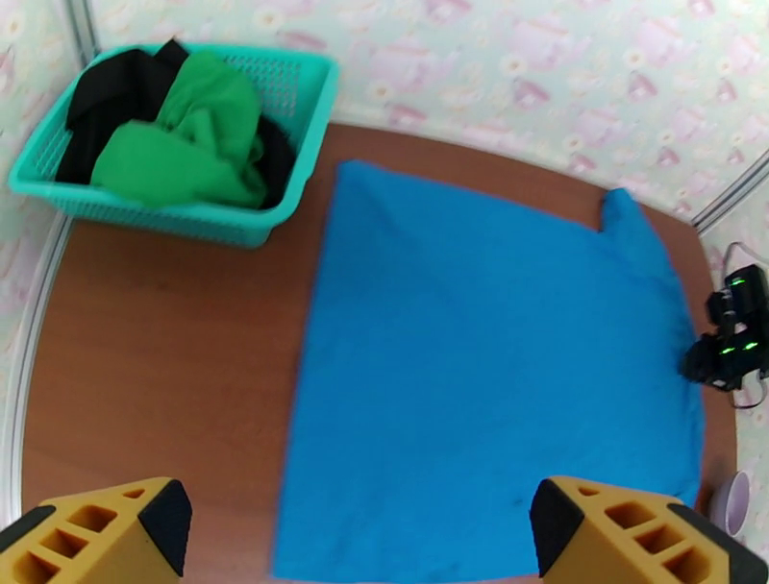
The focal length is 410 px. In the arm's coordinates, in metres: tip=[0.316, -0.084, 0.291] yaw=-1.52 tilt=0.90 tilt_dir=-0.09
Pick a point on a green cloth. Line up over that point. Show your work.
Green cloth: pixel (193, 144)
Where the gripper would land: (312, 478)
Offset right in the image ≈ -0.129 m
Offset up in the image ≈ 0.262 m
Image right, in the arm's axes = (cos(yaw), sin(yaw)) = (cos(-1.52), sin(-1.52)) = (0.051, -0.999)
Image up, in the arm's axes = (-sin(yaw), cos(yaw)) = (0.999, 0.051)
Move = offset right * image right + offset up * image up = -0.129 * (0.051, -0.999) + 0.262 * (0.999, 0.051) = (0.255, 0.142) m
Target = tip + move = (0.316, -0.084) + (0.255, 0.142) = (0.571, 0.058) m
Distance to move = sqrt(0.255^2 + 0.142^2) = 0.292 m
Lined up already (within 0.02 m)? 0.292 >= 0.02, so no
